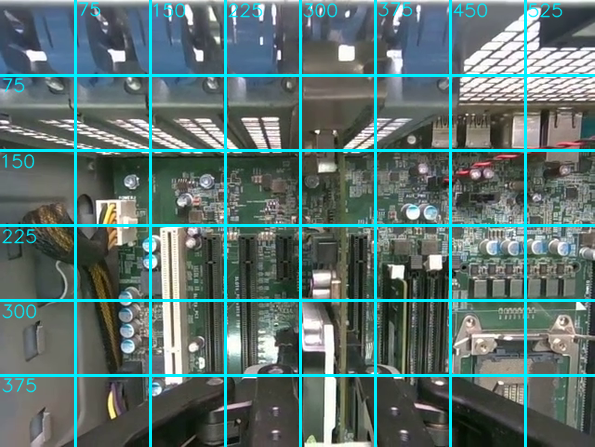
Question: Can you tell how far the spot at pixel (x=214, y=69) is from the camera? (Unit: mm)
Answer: ~93 mm

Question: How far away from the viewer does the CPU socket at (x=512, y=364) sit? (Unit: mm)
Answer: ~214 mm

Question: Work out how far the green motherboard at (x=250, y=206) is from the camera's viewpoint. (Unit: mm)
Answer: ~207 mm

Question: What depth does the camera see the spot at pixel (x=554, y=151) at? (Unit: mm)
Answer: ~177 mm

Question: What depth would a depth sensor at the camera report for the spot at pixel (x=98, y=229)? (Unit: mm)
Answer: ~165 mm

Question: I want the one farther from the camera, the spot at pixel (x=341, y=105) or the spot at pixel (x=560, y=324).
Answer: the spot at pixel (x=560, y=324)

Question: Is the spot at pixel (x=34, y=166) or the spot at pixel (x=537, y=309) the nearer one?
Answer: the spot at pixel (x=34, y=166)

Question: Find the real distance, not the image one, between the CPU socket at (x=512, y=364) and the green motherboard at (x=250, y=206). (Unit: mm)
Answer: ~180 mm

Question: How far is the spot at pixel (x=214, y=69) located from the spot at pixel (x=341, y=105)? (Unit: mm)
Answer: ~36 mm

